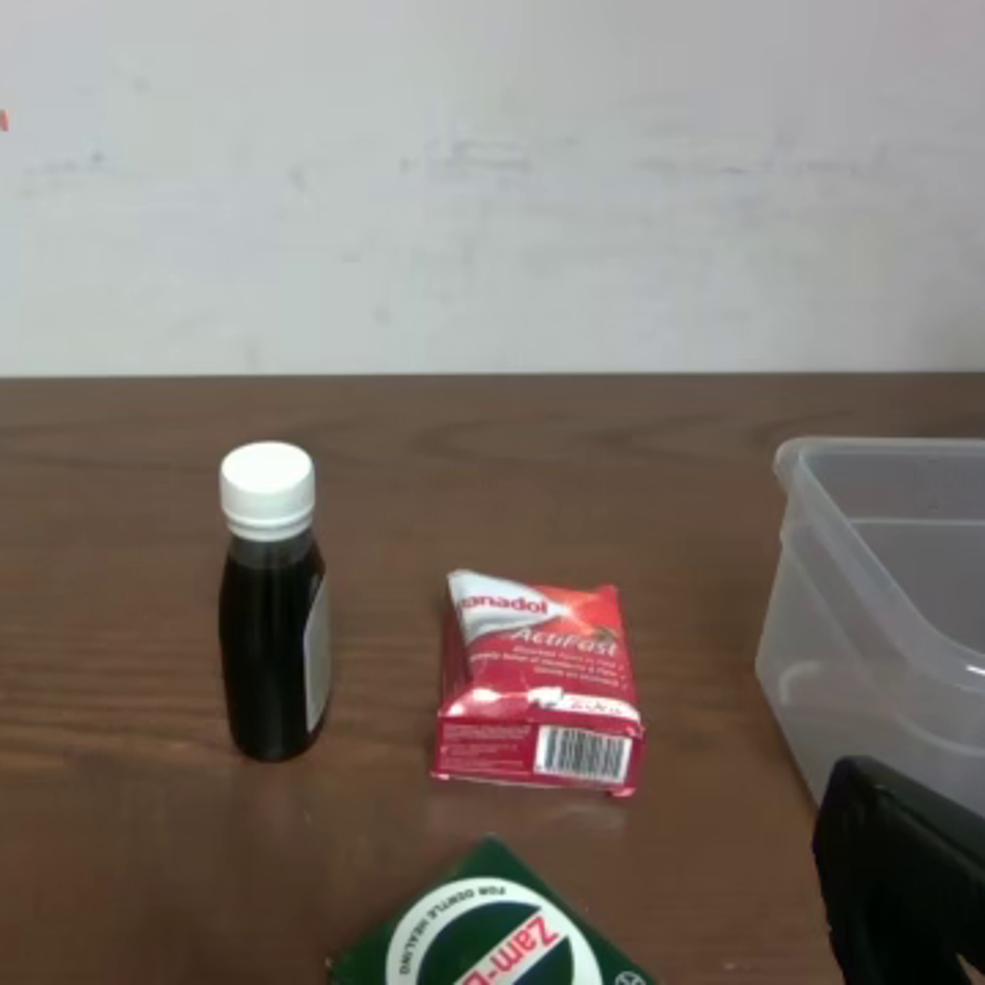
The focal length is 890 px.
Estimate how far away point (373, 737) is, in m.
0.333
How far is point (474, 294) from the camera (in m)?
0.590
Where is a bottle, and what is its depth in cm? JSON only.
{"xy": [274, 573], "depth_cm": 28.3}
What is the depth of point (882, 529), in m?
0.303
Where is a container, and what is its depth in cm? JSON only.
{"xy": [956, 537], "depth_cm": 30.8}
